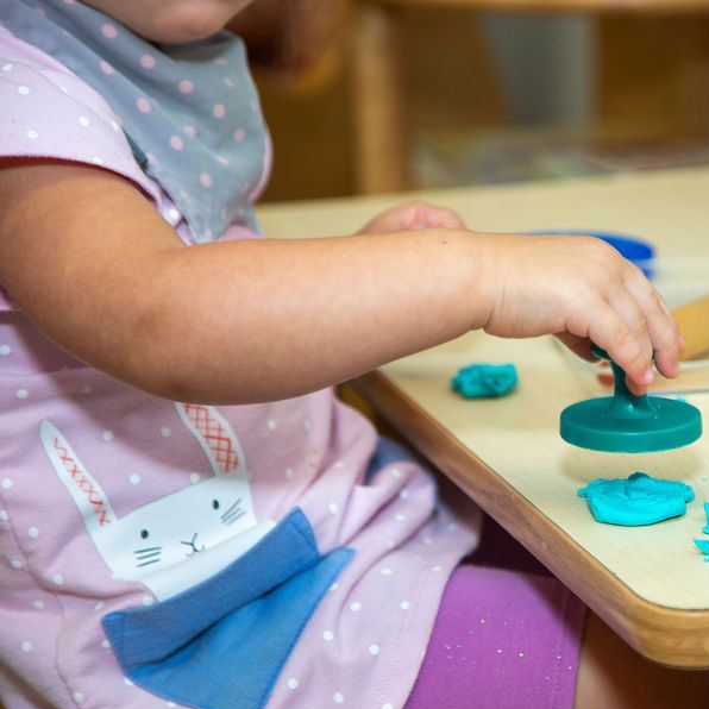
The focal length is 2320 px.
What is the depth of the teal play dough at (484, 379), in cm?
123.5
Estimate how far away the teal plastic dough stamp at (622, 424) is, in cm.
107.0
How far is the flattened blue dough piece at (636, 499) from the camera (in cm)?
106.4
